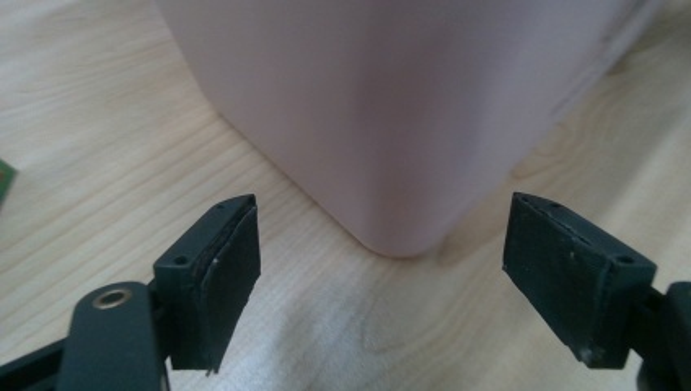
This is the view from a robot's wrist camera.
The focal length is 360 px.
(1) Determine whether the spot at <318, 325> is positioned at a distance of less than 10 inches from the camera.
Solution: Yes
(2) Determine whether the spot at <202, 119> is positioned at a distance of less than 4 inches from the camera.
Solution: No
(3) Determine whether the spot at <479, 315> is positioned at a distance of less than 10 inches from the camera.
Solution: Yes
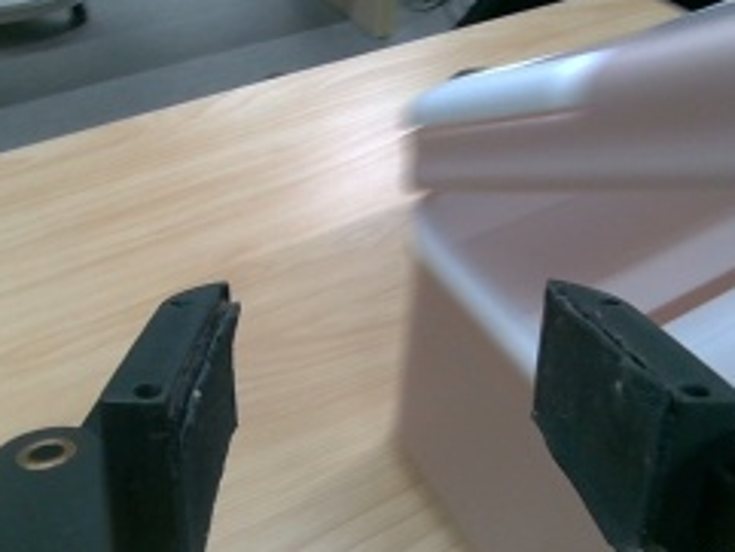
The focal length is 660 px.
(4) Determine whether the spot at <294, 416> is positioned at a distance of less than 20 inches from the camera.
Solution: Yes
(5) Determine whether the spot at <129, 519> is positioned at a distance of less than 5 inches from the camera.
Solution: Yes
(6) Determine whether the spot at <13, 379> is positioned at a distance of less than 5 inches from the camera.
Solution: No
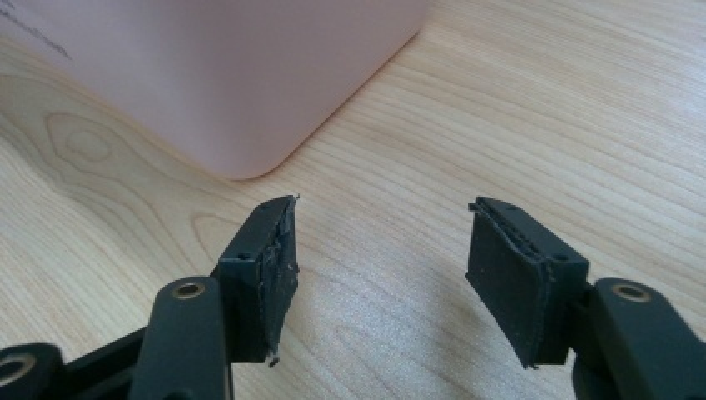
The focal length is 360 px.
(7) Determine whether the spot at <625, 74> is positioned at a distance of less than 4 inches from the camera.
Solution: No
(8) Determine whether the spot at <45, 325> is positioned at a distance of less than 10 inches from the camera.
Solution: Yes
(9) Determine whether the spot at <488, 217> is positioned at a distance of less than 2 inches from the camera.
Solution: No
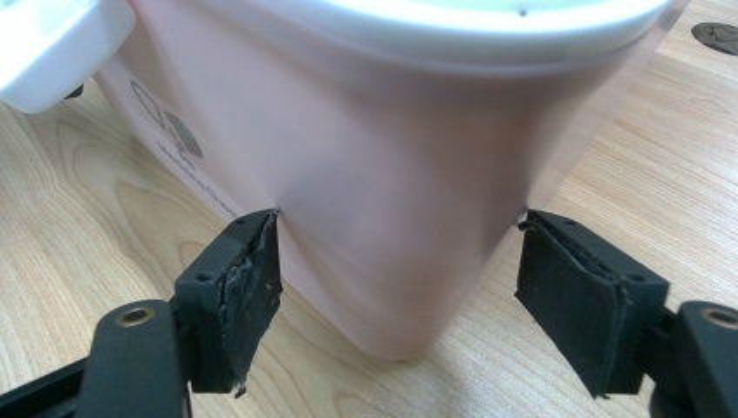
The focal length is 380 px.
(10) Determine whether the spot at <575, 309> is positioned at a distance of less than 2 inches from the camera.
Solution: No
(11) Determine whether the spot at <389, 368> is positioned at a distance of less than 12 inches from the camera.
Solution: Yes
(12) Determine whether the spot at <195, 229> is positioned at a distance of less than 9 inches from the camera.
Solution: Yes
